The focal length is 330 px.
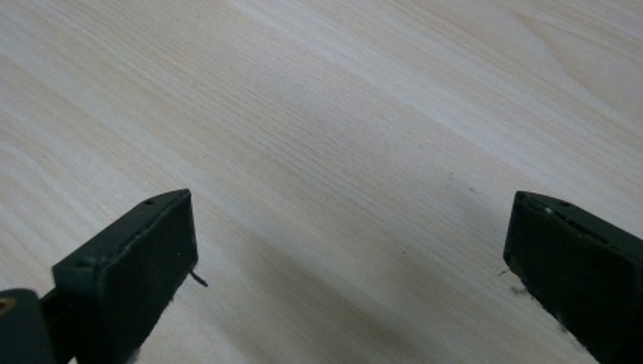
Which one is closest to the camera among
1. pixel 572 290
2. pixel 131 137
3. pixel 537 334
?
pixel 572 290

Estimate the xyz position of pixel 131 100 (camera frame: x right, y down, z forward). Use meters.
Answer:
(-0.085, -0.036, 0.147)

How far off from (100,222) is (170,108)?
2.18 inches

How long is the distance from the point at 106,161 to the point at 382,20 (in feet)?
0.456

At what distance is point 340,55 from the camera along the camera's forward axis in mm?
151

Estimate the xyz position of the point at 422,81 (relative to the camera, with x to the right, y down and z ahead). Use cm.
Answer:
(4.5, -4.5, 14.7)

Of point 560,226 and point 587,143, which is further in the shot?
point 587,143

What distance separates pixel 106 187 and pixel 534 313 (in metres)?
0.175

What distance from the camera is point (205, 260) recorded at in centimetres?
12.8

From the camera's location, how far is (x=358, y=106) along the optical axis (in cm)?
14.4

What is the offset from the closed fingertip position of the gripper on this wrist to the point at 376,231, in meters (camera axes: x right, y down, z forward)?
(0.013, 0.013, 0.018)

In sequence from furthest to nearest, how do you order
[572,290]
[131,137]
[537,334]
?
[131,137], [537,334], [572,290]

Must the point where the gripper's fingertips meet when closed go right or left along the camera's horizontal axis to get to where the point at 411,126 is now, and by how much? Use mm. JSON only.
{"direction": "right", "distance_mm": 30}

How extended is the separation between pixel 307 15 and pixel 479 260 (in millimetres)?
132

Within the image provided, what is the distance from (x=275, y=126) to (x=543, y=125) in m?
0.115

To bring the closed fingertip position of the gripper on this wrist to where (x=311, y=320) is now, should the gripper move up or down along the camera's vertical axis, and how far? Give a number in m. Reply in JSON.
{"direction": "down", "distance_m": 0.045}

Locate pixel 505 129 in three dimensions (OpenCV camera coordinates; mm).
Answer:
(79, -22, 140)

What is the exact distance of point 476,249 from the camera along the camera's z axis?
127 millimetres

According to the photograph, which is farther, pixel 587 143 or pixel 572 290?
pixel 587 143

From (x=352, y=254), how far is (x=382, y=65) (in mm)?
85

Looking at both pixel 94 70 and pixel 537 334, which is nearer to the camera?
pixel 537 334

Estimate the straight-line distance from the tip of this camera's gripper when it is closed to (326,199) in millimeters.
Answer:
22

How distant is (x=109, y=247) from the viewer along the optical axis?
61 millimetres

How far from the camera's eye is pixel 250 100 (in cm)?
14.5

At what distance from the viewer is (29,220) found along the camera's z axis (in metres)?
0.133

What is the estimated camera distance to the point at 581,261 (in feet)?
0.226

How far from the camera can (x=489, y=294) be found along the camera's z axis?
12.3cm
